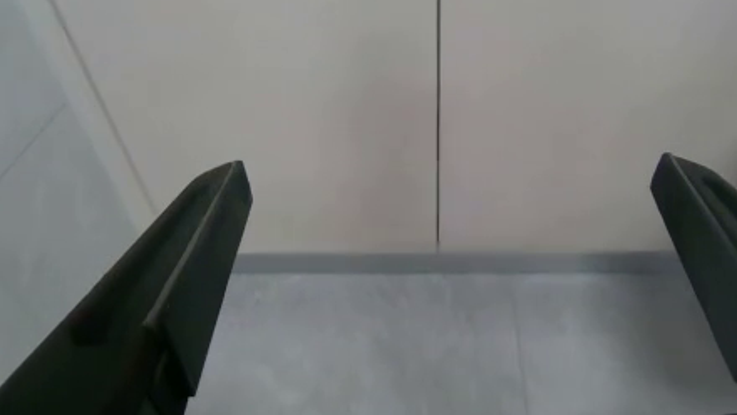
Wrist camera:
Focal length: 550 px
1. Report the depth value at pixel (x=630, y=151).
About 607 millimeters
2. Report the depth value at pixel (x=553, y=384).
About 743 millimeters
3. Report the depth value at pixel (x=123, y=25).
About 529 millimeters
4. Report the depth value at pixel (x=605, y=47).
About 514 millimeters
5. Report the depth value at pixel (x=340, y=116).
About 593 millimeters
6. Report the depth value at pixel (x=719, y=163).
About 615 millimeters
